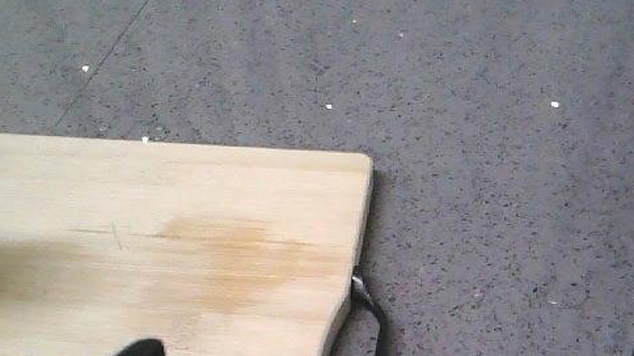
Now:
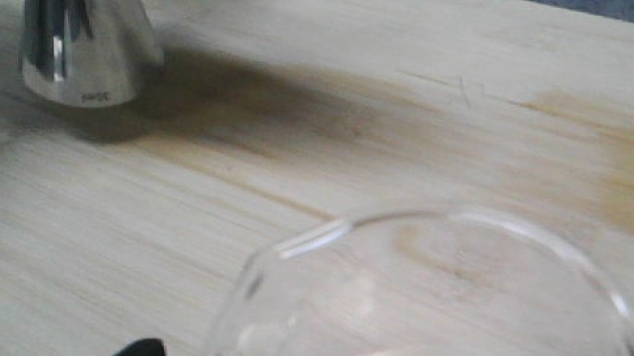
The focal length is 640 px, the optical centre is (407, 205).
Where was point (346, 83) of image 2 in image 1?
[31, 251]
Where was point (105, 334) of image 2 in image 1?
out of view
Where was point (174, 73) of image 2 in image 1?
out of view
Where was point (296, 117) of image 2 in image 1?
[0, 290]
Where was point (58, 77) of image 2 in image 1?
out of view
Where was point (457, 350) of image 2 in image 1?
out of view
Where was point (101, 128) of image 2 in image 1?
out of view
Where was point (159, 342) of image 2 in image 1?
on the gripper
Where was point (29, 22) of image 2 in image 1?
out of view
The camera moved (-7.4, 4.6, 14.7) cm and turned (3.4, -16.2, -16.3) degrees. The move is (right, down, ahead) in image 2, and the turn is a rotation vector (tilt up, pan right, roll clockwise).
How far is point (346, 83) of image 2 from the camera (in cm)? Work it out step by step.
Same point in image 1: (31, 251)
Lens distortion: small
Corrected for the turn = (31, 251) rotated by (-3.4, 16.2, 16.3) degrees = (239, 210)
Shift in y = 210 - 83 = 127 px
Pixels from centre = 210 - 205 = 5 px
Depth = (focal length · move down - pixels from centre · move ahead) / shift = (640 · 4.6 - 5 · 14.7) / 127 = (2944 - 73.5) / 127 = 2870.5 / 127 = 22.6 cm
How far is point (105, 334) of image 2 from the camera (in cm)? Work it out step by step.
Same point in image 1: out of view, so can't triangulate
Depth by eye ≈ 14.7 cm
